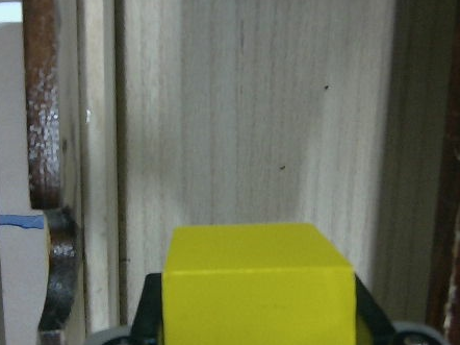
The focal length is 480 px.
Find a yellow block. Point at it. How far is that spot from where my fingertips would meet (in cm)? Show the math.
Where the fingertips would meet: at (250, 298), depth: about 16.0 cm
Yellow block: at (259, 297), depth: about 12.5 cm
Forward = object depth - fingertip depth = 12.5 - 16.0 = -3.5 cm
Right of the fingertips: about 0.0 cm
Down from the fingertips: about -1.3 cm
Total distance = sqrt(forward^2 + right^2 + down^2) = sqrt((-3.5)^2 + 0.0^2 + (-1.3)^2) = 3.7 cm
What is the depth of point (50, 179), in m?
0.146
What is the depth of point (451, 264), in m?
0.149
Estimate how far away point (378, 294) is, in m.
0.245
